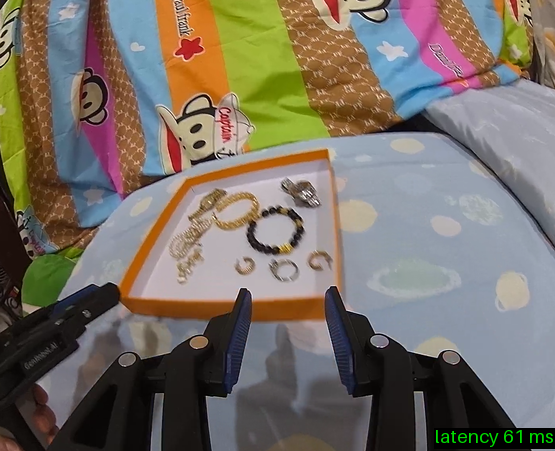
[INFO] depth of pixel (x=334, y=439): 10 centimeters
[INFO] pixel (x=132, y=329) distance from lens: 20 centimeters
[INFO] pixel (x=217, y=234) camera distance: 27 centimeters
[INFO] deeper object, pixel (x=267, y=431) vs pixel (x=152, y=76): pixel (x=152, y=76)
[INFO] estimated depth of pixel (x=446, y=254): 17 centimeters
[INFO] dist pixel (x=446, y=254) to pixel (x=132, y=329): 30 centimeters
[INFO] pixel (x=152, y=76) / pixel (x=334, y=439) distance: 64 centimeters
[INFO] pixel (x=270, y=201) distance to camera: 29 centimeters
